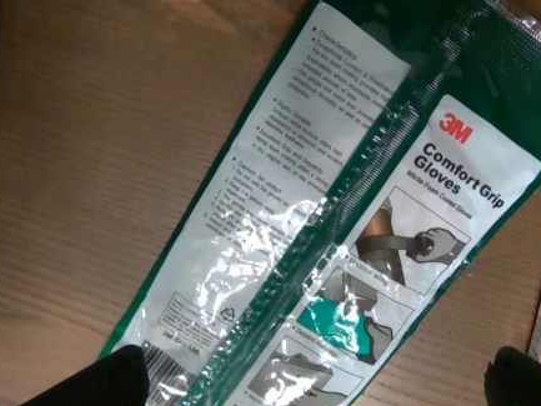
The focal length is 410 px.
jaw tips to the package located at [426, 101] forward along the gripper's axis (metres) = 0.114
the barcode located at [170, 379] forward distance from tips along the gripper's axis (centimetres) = 9.3
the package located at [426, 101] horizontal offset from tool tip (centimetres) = 5.0 right
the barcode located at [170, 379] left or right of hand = left
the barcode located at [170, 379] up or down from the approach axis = down
